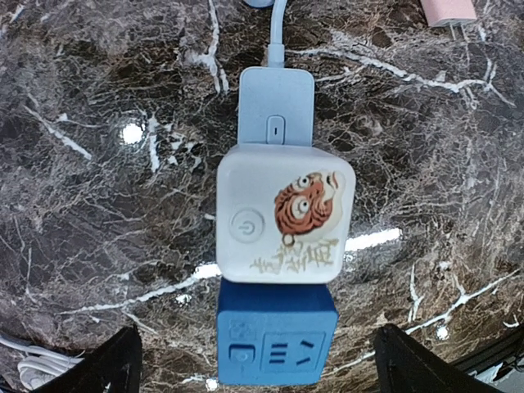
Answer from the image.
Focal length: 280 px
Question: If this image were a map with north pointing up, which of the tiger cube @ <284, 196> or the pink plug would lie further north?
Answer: The pink plug

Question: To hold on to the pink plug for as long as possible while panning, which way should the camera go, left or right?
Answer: Right

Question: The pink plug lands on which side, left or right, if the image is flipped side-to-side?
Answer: Left

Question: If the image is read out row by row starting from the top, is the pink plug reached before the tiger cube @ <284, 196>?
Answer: Yes

